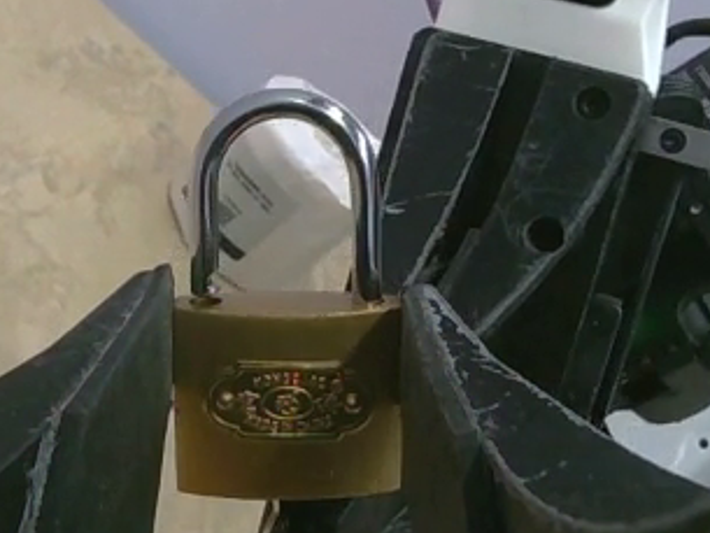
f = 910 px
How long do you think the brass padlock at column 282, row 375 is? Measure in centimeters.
It's 6.5 cm long.
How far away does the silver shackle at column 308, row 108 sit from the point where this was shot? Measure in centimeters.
About 14.4 cm.
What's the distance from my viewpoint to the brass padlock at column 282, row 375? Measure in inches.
I'd say 5.6 in.
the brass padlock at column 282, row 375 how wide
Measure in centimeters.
Maybe 3.0 cm.
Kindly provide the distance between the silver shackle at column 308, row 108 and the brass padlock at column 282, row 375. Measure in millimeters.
Roughly 42 mm in a straight line.
